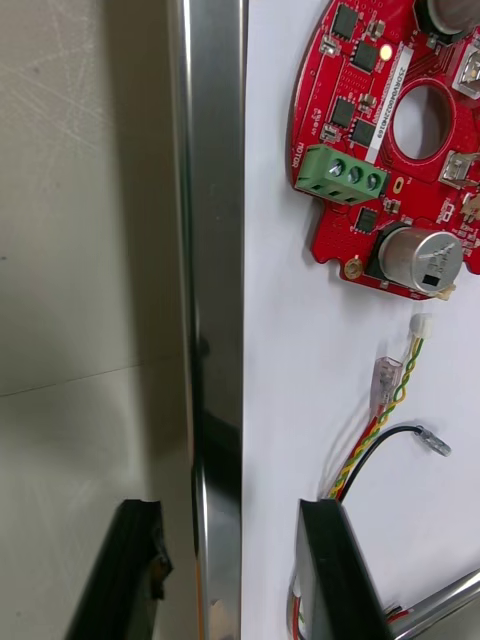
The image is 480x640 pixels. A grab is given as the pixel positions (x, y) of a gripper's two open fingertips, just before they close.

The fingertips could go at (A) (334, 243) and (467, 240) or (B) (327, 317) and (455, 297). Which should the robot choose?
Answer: A

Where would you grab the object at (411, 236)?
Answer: [[382, 320], [425, 186]]

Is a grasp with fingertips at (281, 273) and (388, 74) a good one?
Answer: Yes

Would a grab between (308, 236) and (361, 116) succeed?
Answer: Yes

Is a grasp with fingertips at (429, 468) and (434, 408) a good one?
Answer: No

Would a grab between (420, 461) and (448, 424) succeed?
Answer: Yes

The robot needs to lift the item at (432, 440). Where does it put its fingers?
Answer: [[417, 463], [444, 413]]

